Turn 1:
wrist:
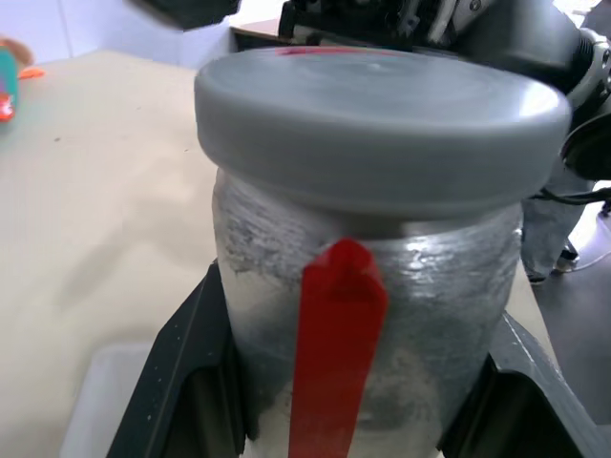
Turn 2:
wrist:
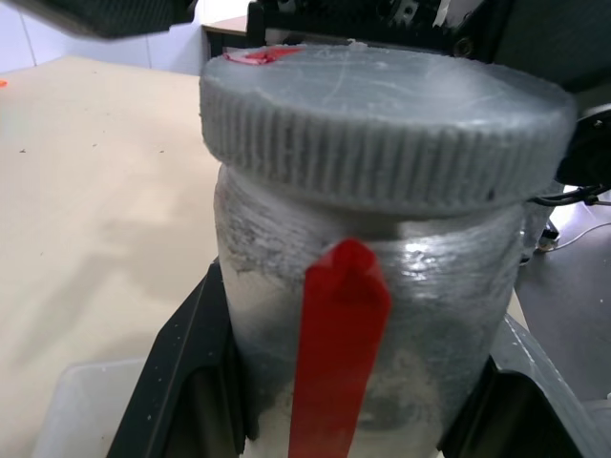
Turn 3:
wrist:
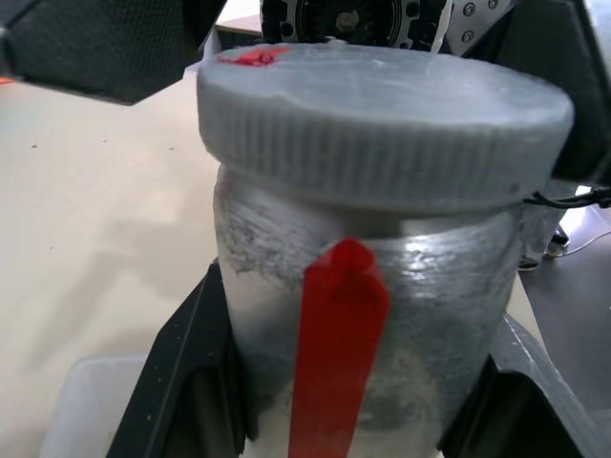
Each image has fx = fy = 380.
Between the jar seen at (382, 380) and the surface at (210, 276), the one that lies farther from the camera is the surface at (210, 276).
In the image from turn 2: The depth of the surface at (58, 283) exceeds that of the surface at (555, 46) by 0.173 m.
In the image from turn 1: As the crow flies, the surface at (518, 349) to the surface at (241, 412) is 0.049 m.
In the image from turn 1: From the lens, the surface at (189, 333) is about 0.063 m away.
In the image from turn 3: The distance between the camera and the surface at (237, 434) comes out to 0.067 m.
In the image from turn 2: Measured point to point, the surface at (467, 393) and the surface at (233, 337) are 0.040 m apart.
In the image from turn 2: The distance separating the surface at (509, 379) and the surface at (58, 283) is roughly 0.271 m.
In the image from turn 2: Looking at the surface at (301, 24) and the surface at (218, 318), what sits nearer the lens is the surface at (218, 318).
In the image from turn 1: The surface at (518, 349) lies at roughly 0.063 m from the camera.
